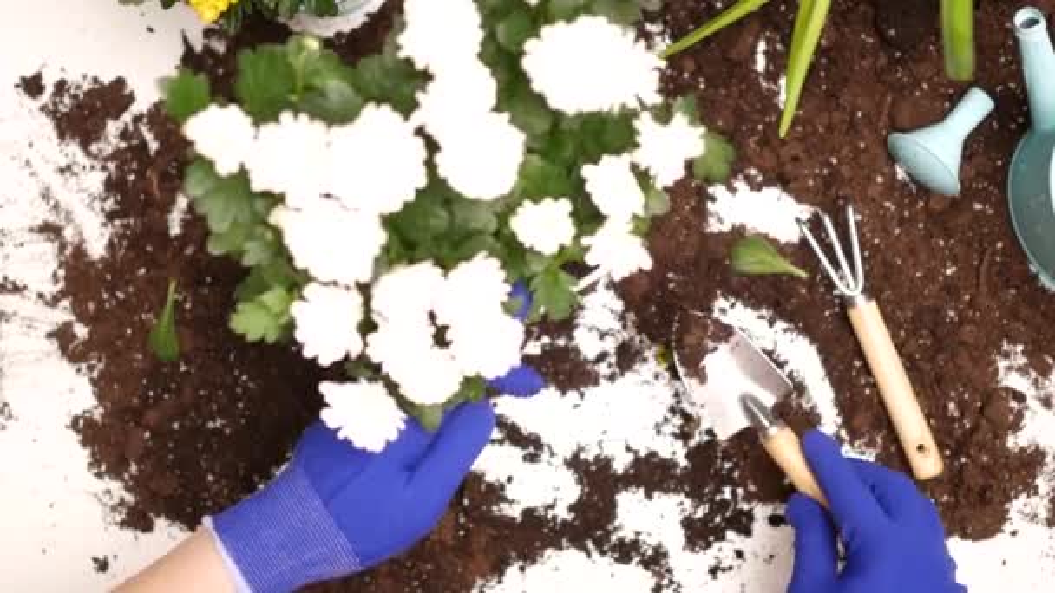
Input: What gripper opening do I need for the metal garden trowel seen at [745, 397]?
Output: 6.2 centimetres.
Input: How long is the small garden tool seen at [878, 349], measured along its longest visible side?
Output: 20.6 centimetres.
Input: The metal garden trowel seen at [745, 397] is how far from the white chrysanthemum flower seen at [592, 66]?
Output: 36.0 centimetres.
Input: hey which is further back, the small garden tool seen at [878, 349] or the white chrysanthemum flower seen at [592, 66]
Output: The small garden tool.
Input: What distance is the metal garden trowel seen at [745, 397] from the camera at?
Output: 133.6 centimetres.
